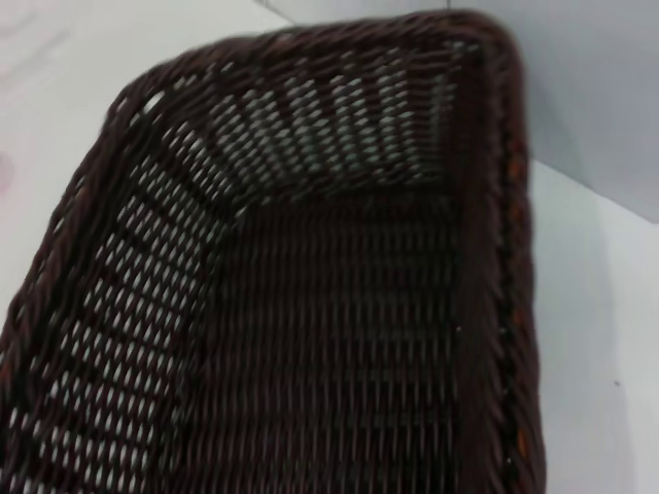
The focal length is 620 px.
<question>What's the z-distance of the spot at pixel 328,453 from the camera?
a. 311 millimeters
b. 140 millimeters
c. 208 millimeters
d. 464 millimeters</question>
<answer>a.</answer>
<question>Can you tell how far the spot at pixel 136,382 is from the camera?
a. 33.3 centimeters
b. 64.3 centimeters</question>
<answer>a.</answer>
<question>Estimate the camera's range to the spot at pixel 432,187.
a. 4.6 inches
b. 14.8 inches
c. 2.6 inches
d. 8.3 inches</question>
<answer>b.</answer>
